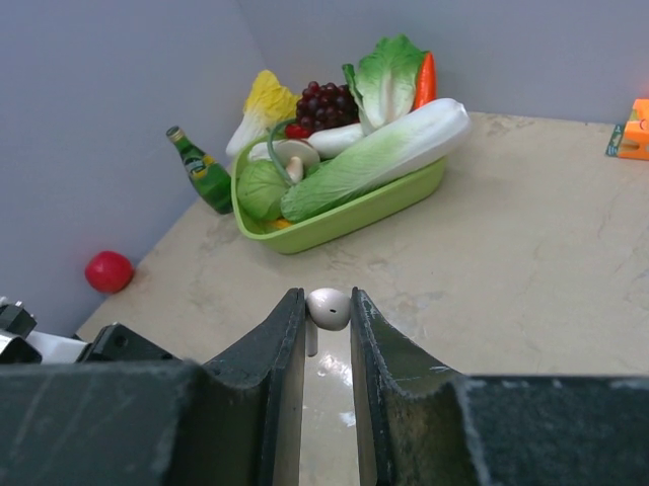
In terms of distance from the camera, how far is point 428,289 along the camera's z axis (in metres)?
0.535

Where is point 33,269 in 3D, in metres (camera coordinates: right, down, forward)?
(-0.519, 0.036, 0.686)

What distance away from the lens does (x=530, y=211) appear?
1.812ft

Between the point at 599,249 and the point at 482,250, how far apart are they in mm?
137

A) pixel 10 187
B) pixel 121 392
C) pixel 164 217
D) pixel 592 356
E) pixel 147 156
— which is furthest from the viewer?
pixel 164 217

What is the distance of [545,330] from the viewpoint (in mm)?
451

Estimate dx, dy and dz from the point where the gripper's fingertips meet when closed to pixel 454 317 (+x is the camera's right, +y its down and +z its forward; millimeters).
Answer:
(155, 68, 350)

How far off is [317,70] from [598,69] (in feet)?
1.734

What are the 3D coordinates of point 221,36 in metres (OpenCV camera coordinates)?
(-0.235, -0.450, 0.838)

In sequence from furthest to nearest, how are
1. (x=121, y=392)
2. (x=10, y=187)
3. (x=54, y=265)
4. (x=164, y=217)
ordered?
(x=164, y=217), (x=54, y=265), (x=10, y=187), (x=121, y=392)

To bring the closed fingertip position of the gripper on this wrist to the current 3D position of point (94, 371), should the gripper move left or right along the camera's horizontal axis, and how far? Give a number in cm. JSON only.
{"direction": "left", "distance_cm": 1.9}

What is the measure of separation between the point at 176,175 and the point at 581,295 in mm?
759

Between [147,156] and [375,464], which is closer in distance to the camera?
[375,464]

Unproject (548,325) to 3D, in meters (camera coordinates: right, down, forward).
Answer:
(0.247, 0.088, 0.454)

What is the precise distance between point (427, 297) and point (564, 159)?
299 mm

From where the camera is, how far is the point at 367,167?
1.813 ft

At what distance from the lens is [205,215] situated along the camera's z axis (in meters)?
0.812

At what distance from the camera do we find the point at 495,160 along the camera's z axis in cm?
63.1

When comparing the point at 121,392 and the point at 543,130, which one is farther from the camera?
the point at 543,130

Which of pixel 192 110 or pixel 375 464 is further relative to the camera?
pixel 192 110

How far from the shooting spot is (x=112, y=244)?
0.776m

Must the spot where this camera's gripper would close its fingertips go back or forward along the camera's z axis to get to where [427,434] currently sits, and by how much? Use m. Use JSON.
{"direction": "back", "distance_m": 0.112}

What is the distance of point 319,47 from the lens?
80.9 centimetres

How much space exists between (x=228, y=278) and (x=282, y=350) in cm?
61.6

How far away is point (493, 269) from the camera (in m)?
0.519

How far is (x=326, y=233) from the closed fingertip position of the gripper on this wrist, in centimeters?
46.5
